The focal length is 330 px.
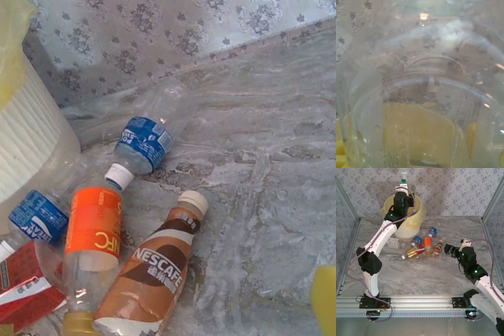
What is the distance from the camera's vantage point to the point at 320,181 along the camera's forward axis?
1.162 feet

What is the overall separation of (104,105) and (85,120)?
0.142 feet

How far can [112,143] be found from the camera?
0.507m

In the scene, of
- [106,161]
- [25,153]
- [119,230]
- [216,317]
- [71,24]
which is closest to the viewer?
[216,317]

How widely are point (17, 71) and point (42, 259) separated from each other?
194 millimetres

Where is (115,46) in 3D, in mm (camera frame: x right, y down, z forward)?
(-91, -209, 558)

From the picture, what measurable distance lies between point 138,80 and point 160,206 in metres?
0.295

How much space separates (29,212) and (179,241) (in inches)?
7.18

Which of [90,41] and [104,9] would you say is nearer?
[104,9]

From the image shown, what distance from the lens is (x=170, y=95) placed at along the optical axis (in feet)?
1.441

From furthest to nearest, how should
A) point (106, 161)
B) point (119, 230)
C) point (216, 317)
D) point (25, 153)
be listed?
point (106, 161) > point (25, 153) > point (119, 230) > point (216, 317)

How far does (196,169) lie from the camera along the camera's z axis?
0.419 metres

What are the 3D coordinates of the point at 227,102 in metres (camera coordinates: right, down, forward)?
(0.083, -0.093, 0.476)

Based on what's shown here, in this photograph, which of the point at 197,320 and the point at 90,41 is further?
the point at 90,41

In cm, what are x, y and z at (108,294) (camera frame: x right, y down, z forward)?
(-5.2, 10.9, 28.7)

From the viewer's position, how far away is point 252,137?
42.1 cm

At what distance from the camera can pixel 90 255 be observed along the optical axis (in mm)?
328

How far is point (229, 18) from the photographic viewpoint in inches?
20.54

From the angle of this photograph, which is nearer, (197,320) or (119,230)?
(197,320)

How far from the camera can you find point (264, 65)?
502 millimetres

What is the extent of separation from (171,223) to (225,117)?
0.194m

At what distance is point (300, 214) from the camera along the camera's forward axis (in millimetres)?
339

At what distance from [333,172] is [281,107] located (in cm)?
12.0
